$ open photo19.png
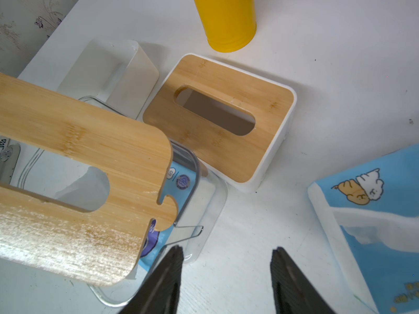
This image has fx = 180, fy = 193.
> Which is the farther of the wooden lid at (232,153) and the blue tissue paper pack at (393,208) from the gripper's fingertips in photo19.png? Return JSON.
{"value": "blue tissue paper pack"}
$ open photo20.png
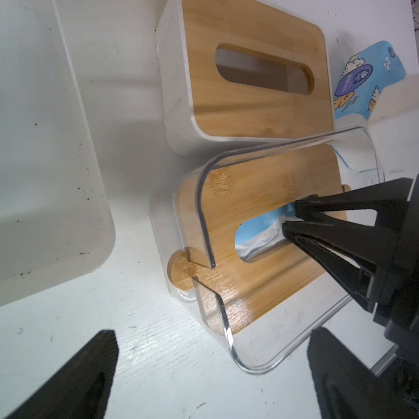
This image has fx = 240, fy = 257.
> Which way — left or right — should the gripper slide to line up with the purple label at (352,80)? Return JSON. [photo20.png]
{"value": "right"}
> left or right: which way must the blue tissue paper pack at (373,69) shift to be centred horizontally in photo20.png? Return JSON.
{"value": "left"}
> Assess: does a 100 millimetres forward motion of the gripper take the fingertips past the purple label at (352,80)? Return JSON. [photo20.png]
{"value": false}
